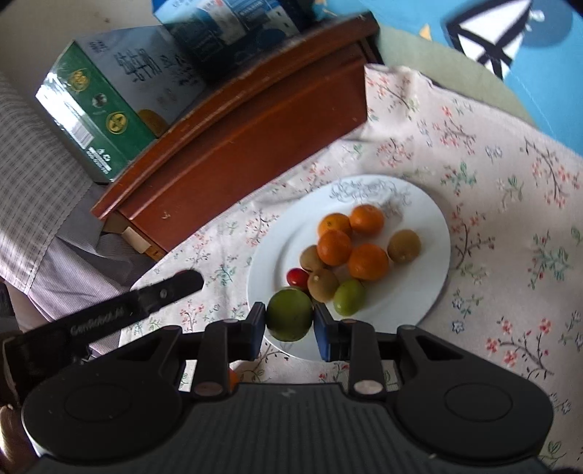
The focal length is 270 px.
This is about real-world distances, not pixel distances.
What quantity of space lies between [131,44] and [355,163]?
0.406 metres

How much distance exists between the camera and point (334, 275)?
225mm

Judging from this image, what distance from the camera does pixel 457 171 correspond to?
23.6 centimetres

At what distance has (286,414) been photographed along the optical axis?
50mm

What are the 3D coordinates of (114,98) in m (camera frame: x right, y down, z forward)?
(-0.217, -0.185, 0.254)

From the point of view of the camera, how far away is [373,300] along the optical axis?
212 mm

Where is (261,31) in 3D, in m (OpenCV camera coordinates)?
(-0.049, -0.403, 0.395)

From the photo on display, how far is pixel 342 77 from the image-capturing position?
0.300 meters

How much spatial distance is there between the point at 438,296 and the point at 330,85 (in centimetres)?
28.3

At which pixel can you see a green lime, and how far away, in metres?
(289, 314), 0.135 metres

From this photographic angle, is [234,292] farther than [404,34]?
Yes

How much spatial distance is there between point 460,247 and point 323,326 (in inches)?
6.45

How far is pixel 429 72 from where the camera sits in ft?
0.693

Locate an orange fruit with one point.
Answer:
(232,379)

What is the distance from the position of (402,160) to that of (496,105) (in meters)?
0.154

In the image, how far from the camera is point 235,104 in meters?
0.293

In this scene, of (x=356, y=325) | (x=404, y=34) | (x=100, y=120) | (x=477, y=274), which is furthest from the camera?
(x=100, y=120)

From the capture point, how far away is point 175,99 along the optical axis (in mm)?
378

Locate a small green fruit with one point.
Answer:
(349, 297)
